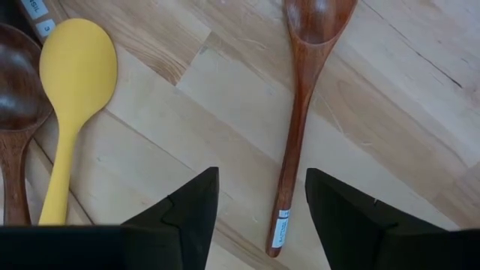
Toward the brown wooden spoon at (25, 107) in the image: is the handle at (54, 211) moved up or down? Answer: Up.
If the gripper heads right from where it is now, is it moving toward the handle at (54, 211)? (Y/N) Answer: N.
In the frame, is the brown wooden spoon at (25, 107) left or right of the gripper jaws? Answer: Left.
Assess: does a 43 mm forward motion of the gripper take the fingertips past the brown wooden spoon at (25, 107)? (Y/N) Answer: N.
